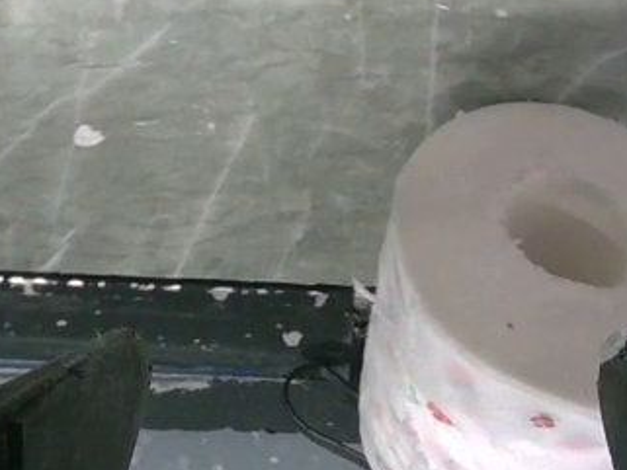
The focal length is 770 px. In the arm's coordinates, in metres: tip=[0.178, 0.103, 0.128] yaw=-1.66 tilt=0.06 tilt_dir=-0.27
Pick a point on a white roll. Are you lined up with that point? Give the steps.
White roll: at (549, 235)
Going straight down, the gripper lands at: (388, 16)
Error right in the picture ≈ 0.047 m
Error up in the picture ≈ -0.039 m
Picture right, in the arm's axes = (cos(yaw), sin(yaw)) = (cos(-1.66), sin(-1.66)) = (-0.089, -0.996)
Picture up, in the arm's axes = (-sin(yaw), cos(yaw)) = (0.996, -0.089)
Move = error right × picture right + error up × picture up = 0.047 × (-0.089, -0.996) + (-0.039) × (0.996, -0.089) = (-0.043, -0.043) m
Goal = tip + move = (0.178, 0.103) + (-0.043, -0.043) = (0.135, 0.060) m
Distance to move = √((-0.043)² + (-0.043)²) = 0.061 m
Lined up (within 0.02 m)? 0.061 ≥ 0.02, so no
